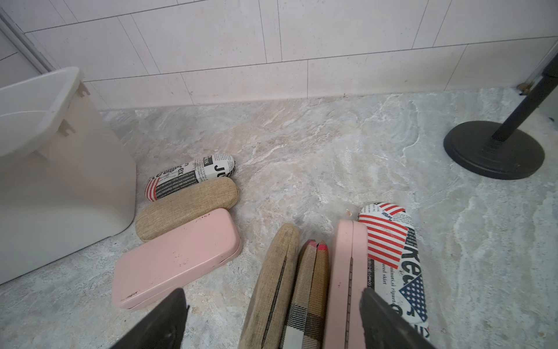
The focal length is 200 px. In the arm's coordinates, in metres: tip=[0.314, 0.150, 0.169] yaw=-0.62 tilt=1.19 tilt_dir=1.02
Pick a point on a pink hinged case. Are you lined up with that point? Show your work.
Pink hinged case: at (347, 272)
Spot straight below the gripper: (290, 328)
Error right in the image: about 0.055 m
Error up in the image: about 0.038 m
Image right, in the arm's axes = (cos(yaw), sin(yaw)) = (cos(-0.62), sin(-0.62)) = (0.814, -0.581)
Image up, in the arm's axes = (-sin(yaw), cos(yaw)) = (0.581, 0.814)
Move = error right * image right + error up * image up = 0.055 * (0.814, -0.581) + 0.038 * (0.581, 0.814) = (0.067, -0.001) m
Target = tip + move = (0.314, 0.150) + (0.067, -0.001) = (0.381, 0.149) m
Length of the move = sqrt(0.067^2 + (-0.001)^2) = 0.067 m
Lined up (within 0.02 m)? 0.067 >= 0.02, so no
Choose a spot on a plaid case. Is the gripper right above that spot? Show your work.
Plaid case: at (307, 287)
Spot straight below the gripper: (290, 328)
Error right in the image: about 0.019 m
Error up in the image: about 0.031 m
Image right, in the arm's axes = (cos(yaw), sin(yaw)) = (cos(-0.62), sin(-0.62)) = (0.814, -0.581)
Image up, in the arm's axes = (-sin(yaw), cos(yaw)) = (0.581, 0.814)
Move = error right * image right + error up * image up = 0.019 * (0.814, -0.581) + 0.031 * (0.581, 0.814) = (0.033, 0.014) m
Target = tip + move = (0.314, 0.150) + (0.033, 0.014) = (0.347, 0.164) m
Length of the move = sqrt(0.033^2 + 0.014^2) = 0.036 m
Lined up (within 0.02 m)? 0.036 >= 0.02, so no
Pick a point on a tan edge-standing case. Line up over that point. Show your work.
Tan edge-standing case: at (278, 272)
Spot straight below the gripper: (290, 328)
Error right in the image: about -0.010 m
Error up in the image: about 0.045 m
Image right, in the arm's axes = (cos(yaw), sin(yaw)) = (cos(-0.62), sin(-0.62)) = (0.814, -0.581)
Image up, in the arm's axes = (-sin(yaw), cos(yaw)) = (0.581, 0.814)
Move = error right * image right + error up * image up = -0.010 * (0.814, -0.581) + 0.045 * (0.581, 0.814) = (0.018, 0.042) m
Target = tip + move = (0.314, 0.150) + (0.018, 0.042) = (0.332, 0.192) m
Length of the move = sqrt(0.018^2 + 0.042^2) = 0.046 m
Lined up already (within 0.02 m)? 0.046 >= 0.02, so no
